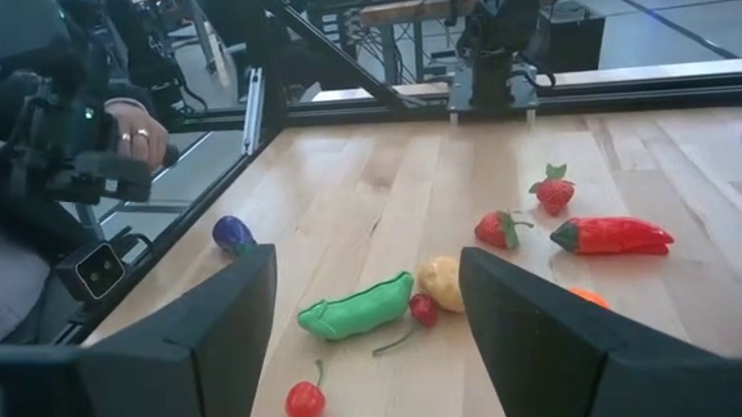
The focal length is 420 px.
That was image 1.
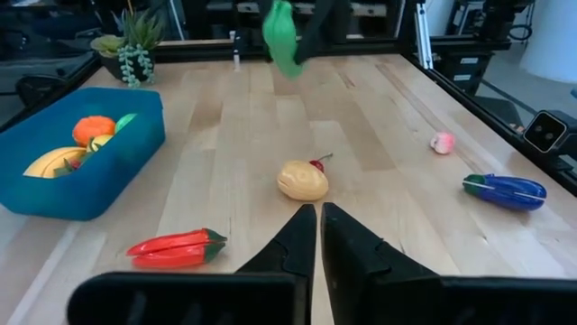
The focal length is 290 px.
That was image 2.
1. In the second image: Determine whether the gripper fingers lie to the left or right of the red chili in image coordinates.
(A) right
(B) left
(A)
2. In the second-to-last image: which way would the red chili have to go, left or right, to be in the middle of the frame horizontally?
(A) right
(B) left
(B)
